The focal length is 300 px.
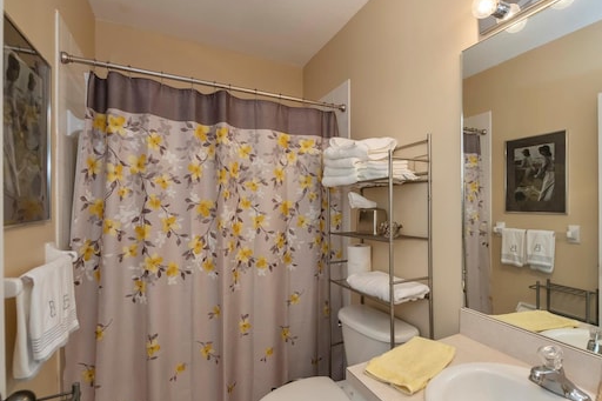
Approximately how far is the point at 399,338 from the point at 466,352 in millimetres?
332

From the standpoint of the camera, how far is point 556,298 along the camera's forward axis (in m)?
0.83

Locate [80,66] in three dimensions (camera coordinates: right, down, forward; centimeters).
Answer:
(-110, -68, 166)

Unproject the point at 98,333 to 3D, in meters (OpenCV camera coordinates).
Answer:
(-0.92, 0.61, 1.46)

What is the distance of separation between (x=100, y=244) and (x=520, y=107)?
1810 mm

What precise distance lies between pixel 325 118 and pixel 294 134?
0.83 feet

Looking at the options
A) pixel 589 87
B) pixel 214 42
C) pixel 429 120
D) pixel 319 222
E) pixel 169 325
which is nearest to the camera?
pixel 589 87

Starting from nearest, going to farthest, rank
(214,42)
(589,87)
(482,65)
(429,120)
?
(589,87)
(482,65)
(429,120)
(214,42)

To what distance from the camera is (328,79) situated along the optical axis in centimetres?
218

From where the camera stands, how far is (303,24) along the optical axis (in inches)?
77.9

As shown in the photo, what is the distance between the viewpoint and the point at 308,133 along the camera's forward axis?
6.18ft

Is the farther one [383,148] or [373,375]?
[383,148]

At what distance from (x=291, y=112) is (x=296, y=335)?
137 centimetres

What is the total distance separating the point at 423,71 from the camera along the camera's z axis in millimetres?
1323

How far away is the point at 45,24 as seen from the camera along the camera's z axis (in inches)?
48.1

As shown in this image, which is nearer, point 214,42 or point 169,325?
point 169,325

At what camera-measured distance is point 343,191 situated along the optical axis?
1941 mm

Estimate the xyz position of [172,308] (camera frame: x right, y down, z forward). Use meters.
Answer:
(-0.64, 0.55, 1.58)

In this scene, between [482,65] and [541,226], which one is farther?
[482,65]

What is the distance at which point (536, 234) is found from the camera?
2.93 feet

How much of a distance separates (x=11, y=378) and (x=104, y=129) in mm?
1014

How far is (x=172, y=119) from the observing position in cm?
161

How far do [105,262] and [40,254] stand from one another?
0.32 meters
